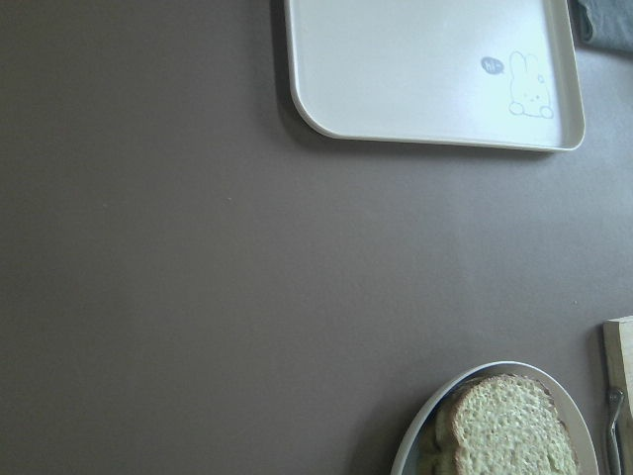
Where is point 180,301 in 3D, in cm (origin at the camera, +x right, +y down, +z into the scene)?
(-7.9, 3.5, 26.7)

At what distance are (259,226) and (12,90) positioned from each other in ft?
0.500

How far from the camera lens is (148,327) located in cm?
25.7

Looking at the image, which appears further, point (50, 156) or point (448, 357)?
point (448, 357)

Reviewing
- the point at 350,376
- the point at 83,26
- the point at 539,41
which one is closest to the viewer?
the point at 83,26

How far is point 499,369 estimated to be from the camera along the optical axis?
33.7 centimetres

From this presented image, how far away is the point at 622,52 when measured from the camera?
0.518m

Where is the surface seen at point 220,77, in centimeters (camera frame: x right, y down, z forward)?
(-6.2, -10.4, 29.6)

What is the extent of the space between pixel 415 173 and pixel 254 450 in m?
0.227

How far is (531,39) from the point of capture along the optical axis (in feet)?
1.455

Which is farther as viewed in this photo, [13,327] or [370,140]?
[370,140]

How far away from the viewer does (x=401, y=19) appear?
37.1 cm

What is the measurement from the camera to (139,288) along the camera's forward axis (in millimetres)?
258

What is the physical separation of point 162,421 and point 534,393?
0.251 m

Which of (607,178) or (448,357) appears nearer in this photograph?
(448,357)

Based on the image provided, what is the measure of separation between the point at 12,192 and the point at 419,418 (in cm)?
27.3

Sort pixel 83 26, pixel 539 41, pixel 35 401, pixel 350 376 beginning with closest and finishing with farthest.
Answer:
1. pixel 35 401
2. pixel 83 26
3. pixel 350 376
4. pixel 539 41

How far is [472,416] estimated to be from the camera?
0.972 ft

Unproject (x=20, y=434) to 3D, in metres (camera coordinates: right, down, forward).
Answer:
(-0.145, 0.095, 0.224)

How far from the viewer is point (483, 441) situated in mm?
293

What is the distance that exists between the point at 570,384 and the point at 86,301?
393 millimetres

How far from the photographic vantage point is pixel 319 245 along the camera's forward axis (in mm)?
312

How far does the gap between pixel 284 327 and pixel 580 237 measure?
31.4 centimetres
